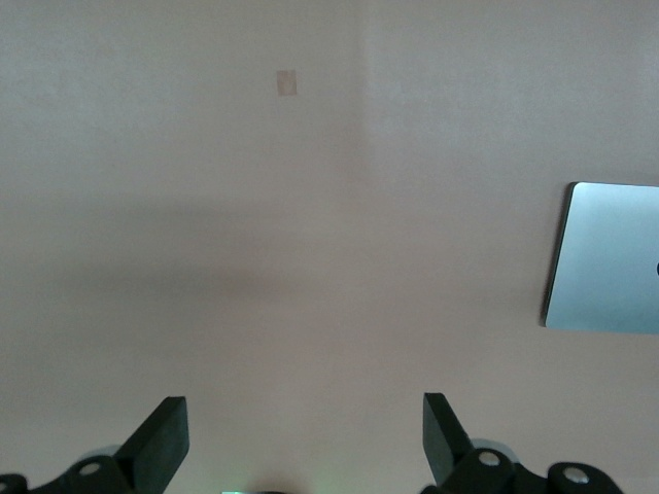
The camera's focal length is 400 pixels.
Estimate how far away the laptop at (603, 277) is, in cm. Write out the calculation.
True size: about 21.0 cm
Opposite edges: (600, 330), (609, 184)
Size in pixels = sqrt((609 - 600)^2 + (330 - 184)^2) = 146 px
Distance from the camera = focal length * true size / size in pixels = 400 * 21.0 / 146 = 57.5 cm
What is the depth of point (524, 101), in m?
0.500
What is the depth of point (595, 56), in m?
0.487
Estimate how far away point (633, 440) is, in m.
0.627
